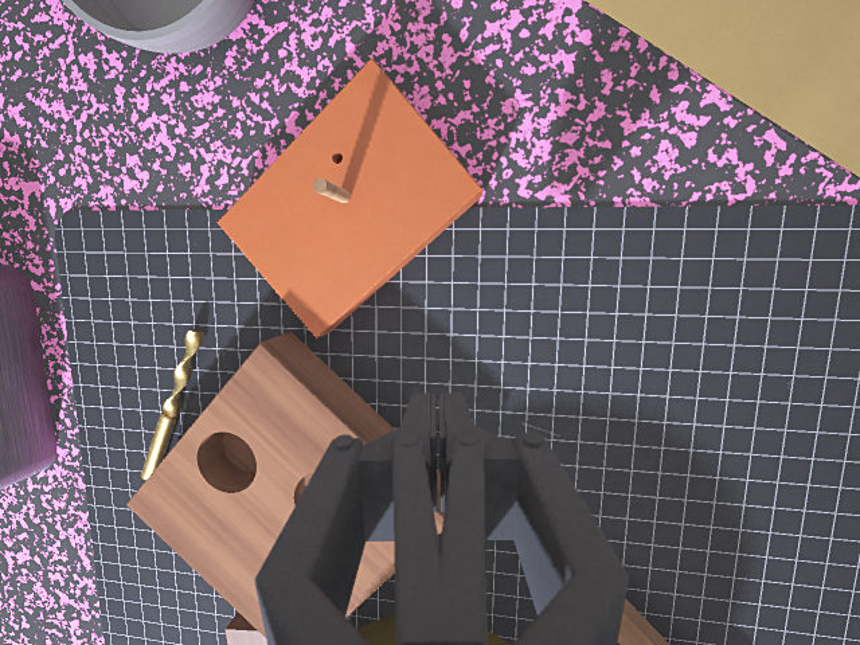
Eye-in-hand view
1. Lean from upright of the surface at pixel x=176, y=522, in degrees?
90
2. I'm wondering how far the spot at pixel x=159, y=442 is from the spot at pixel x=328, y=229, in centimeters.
13
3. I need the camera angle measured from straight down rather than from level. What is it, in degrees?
12
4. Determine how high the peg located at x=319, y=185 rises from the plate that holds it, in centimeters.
2
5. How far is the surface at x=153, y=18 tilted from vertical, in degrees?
90
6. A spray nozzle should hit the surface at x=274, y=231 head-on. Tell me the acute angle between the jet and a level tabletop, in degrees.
90
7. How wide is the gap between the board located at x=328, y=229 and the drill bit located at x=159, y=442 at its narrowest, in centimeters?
5
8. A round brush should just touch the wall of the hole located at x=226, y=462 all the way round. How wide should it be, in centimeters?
3
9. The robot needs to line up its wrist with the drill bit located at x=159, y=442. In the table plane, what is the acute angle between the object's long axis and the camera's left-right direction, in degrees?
66
